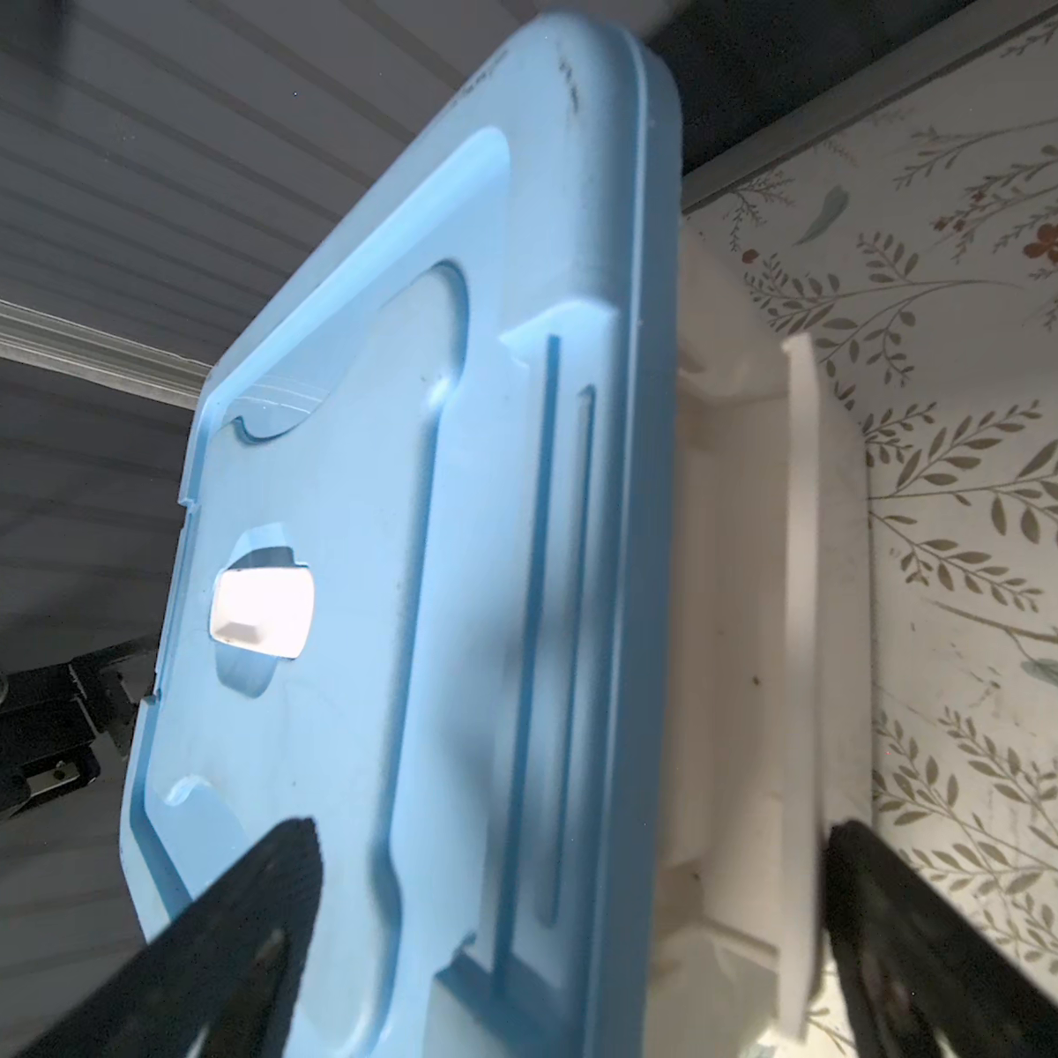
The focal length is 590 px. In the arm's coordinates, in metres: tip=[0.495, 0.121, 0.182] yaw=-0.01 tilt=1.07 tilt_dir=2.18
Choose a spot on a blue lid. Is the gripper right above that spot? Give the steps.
Blue lid: at (435, 424)
Where the gripper would land: (563, 853)
Gap right in the picture ≈ -0.028 m
Gap up in the picture ≈ 0.077 m
Picture right, in the arm's axes = (cos(yaw), sin(yaw)) = (cos(-0.01), sin(-0.01)) = (1.000, -0.010)
Picture up, in the arm's axes = (-sin(yaw), cos(yaw)) = (0.010, 1.000)
Move = gap right × picture right + gap up × picture up = -0.028 × (1.000, -0.010) + 0.077 × (0.010, 1.000) = (-0.027, 0.077) m
Target = tip + move = (0.495, 0.121) + (-0.027, 0.077) = (0.468, 0.198) m
Length of the move = √((-0.027)² + 0.077²) = 0.082 m
Lined up (within 0.02 m)? 0.082 ≥ 0.02, so no
